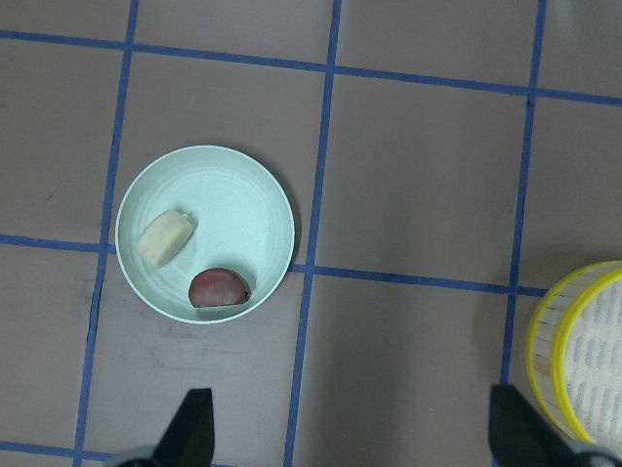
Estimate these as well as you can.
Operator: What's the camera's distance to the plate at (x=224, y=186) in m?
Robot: 0.535
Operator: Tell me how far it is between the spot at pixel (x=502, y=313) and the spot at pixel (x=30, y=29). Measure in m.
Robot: 0.659
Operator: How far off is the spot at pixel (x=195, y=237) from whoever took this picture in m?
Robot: 0.533
